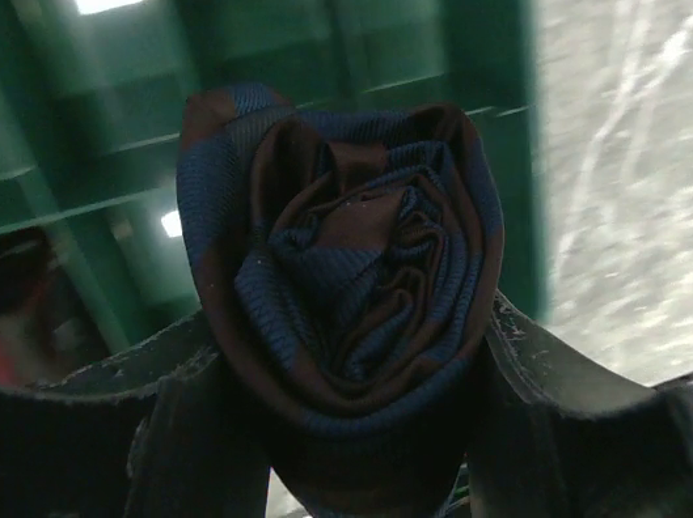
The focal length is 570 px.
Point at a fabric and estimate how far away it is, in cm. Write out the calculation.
Location: (342, 213)
Edges: (199, 290), (488, 321)
Size in pixels = √((488 − 199)² + (321 − 290)²) = 291 px
Actual size ≈ 4.9 cm
Distance from the camera = focal length × actual size / size in pixels = 570 × 4.9 / 291 = 9.6 cm
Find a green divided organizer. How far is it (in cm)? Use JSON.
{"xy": [56, 7], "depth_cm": 22.9}
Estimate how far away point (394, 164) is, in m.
0.11
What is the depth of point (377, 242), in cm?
9.6
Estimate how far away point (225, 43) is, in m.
0.25
